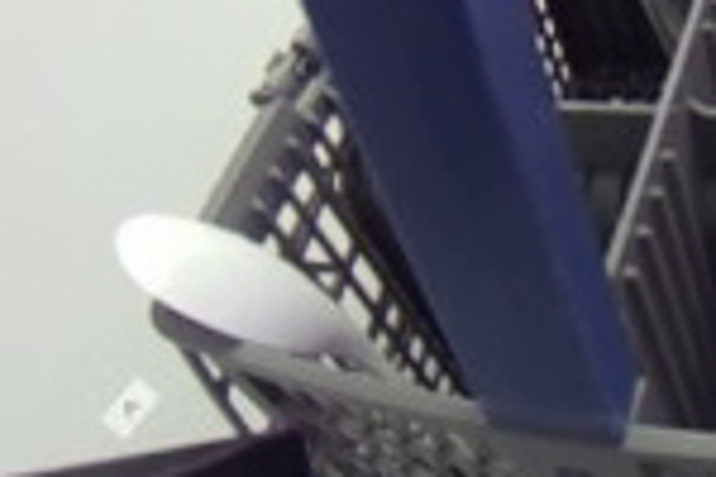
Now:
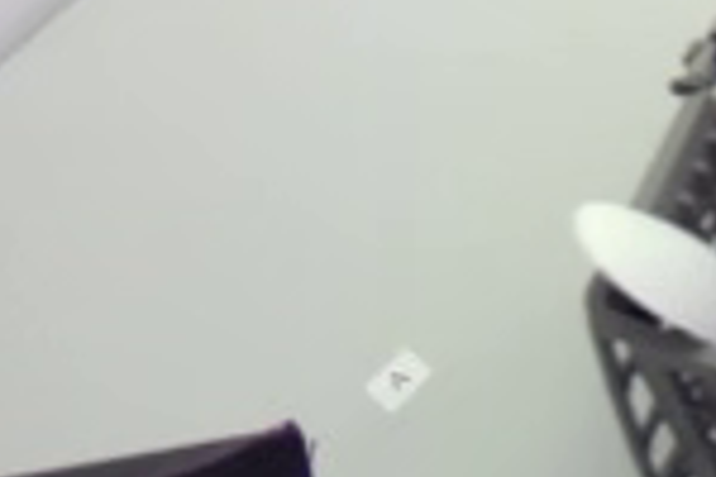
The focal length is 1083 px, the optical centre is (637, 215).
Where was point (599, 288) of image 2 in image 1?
[172, 297]
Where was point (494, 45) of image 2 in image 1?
[225, 77]
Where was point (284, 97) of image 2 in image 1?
[39, 145]
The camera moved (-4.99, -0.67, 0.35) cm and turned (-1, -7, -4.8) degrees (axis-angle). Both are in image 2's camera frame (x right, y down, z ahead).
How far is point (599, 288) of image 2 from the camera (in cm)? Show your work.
In image 1: (172, 297)
Lens distortion: too large to triangulate
Depth ~ 17.0 cm
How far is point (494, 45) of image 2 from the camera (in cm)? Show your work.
In image 1: (225, 77)
Lens distortion: too large to triangulate
Depth ~ 40.8 cm
